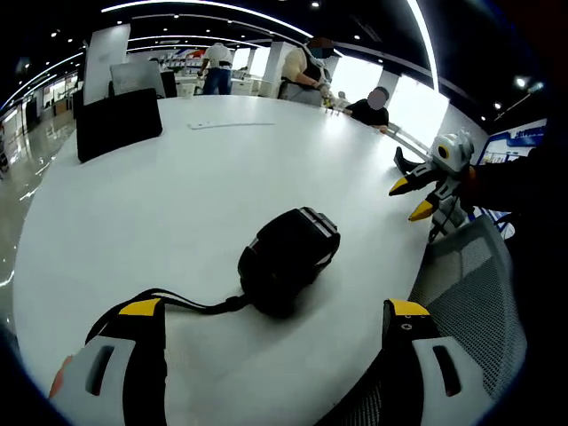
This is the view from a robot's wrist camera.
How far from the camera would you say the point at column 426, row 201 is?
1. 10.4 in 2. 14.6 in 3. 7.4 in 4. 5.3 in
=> 1
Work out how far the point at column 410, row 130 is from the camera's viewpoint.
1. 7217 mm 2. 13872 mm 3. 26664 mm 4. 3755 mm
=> 4
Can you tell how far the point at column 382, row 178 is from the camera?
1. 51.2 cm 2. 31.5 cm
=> 1
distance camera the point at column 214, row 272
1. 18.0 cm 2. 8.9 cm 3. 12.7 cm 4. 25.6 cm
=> 1
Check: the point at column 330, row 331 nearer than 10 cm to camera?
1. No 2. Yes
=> 1
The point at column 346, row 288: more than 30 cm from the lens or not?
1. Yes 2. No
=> 2
